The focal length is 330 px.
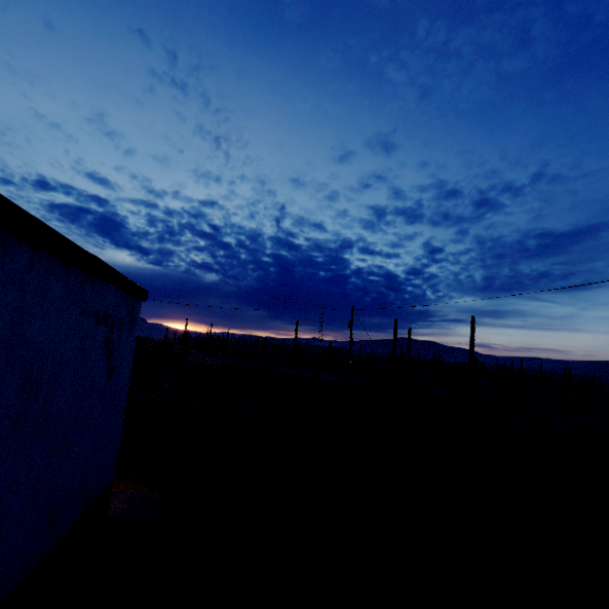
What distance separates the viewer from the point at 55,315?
414cm

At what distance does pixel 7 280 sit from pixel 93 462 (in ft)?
13.8

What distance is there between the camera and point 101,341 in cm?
562

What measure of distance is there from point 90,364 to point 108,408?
1479mm

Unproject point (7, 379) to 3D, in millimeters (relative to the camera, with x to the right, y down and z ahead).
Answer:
(-3181, 791, 3362)

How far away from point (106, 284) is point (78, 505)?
12.4ft

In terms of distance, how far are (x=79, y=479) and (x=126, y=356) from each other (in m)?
2.47

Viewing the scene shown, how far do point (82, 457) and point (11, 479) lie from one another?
1938 mm

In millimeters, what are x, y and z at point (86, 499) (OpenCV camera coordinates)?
(-4040, 3506, 5722)

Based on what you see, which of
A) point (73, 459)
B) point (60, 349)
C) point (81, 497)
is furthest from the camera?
point (81, 497)

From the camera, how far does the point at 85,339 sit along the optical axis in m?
5.03

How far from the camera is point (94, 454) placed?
5877 mm

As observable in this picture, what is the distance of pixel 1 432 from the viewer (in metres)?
3.35

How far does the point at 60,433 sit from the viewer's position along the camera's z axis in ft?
14.9

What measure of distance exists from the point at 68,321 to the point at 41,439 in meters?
1.52

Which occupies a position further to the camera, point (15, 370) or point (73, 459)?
point (73, 459)

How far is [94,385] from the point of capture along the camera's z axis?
5.55 meters

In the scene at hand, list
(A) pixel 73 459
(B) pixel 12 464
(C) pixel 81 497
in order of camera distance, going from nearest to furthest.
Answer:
(B) pixel 12 464, (A) pixel 73 459, (C) pixel 81 497

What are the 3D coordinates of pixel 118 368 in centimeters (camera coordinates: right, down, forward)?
(-396, 132, 662)

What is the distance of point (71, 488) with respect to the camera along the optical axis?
5.07 meters

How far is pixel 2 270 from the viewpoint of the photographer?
3139mm

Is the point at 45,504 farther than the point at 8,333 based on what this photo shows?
Yes

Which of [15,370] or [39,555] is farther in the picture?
[39,555]
